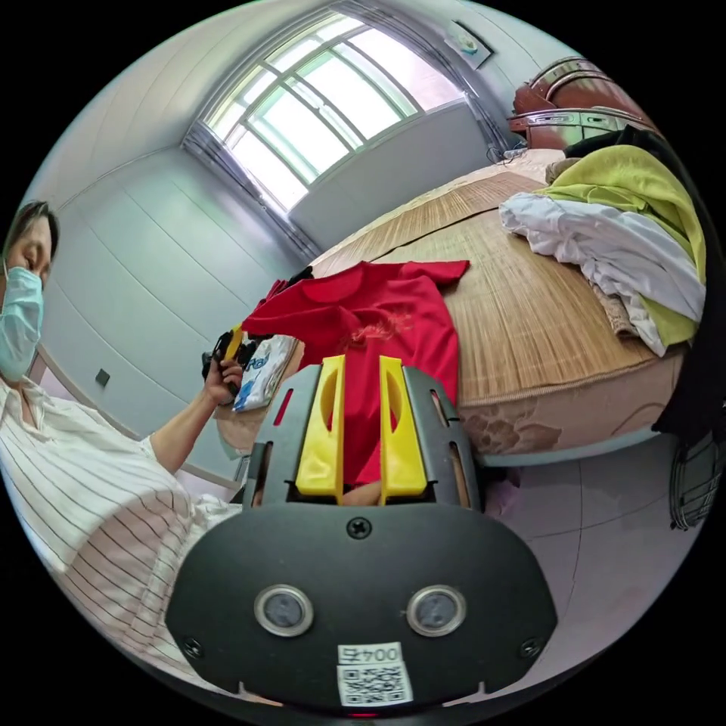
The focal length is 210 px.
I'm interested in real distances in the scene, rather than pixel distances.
The direct distance between the spot at pixel (186,376) and the spot at pixel (257,207) works out to 2.7 m.
Measured from the camera, the spot at pixel (528,344) is 0.3 m away.
Measured in 3D, the distance from the spot at pixel (528,344) to the spot at pixel (262,261) is 3.4 m.
Measured point to point, the spot at pixel (268,265) and the spot at pixel (252,372) are 2.6 m apart.
The spot at pixel (544,313) has a depth from the camera of 0.3 m.
The spot at pixel (262,261) has a depth from the camera of 2.8 m.
Of the spot at pixel (252,372) and the spot at pixel (186,376), the more distant from the viewpoint is the spot at pixel (186,376).
